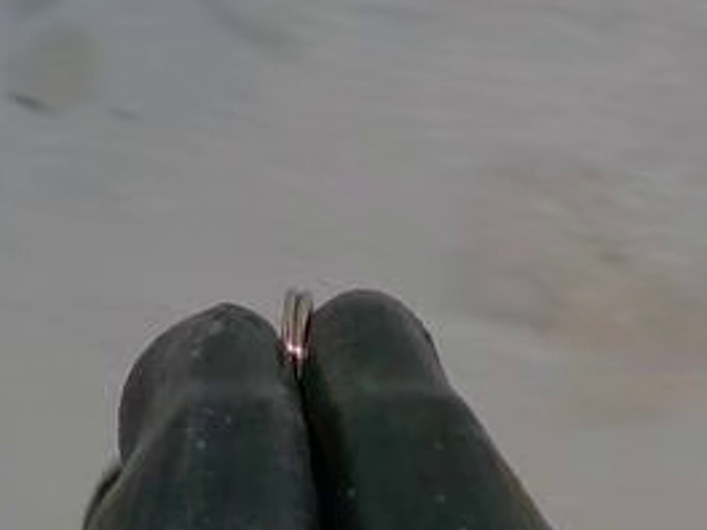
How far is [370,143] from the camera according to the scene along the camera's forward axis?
1.065ft

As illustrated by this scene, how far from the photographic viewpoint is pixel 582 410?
0.355 metres

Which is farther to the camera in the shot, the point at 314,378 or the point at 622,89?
the point at 622,89

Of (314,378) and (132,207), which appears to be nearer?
(314,378)

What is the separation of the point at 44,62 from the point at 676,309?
0.205m

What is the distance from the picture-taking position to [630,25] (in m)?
0.320

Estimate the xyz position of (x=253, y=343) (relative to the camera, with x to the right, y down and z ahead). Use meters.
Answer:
(-0.008, 0.006, 0.086)

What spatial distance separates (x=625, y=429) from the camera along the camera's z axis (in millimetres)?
357

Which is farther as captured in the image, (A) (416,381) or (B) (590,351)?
(B) (590,351)

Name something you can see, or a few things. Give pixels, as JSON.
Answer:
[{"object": "key ring", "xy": [295, 319]}]

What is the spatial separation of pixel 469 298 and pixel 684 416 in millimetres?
79

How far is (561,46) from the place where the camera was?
32.0 cm

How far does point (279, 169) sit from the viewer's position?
325mm

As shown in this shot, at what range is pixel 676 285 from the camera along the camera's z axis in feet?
1.134

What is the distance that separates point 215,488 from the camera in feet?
0.216

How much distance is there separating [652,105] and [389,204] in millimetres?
79

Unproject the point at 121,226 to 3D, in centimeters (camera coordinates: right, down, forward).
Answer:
(-7.2, -1.2, 32.7)
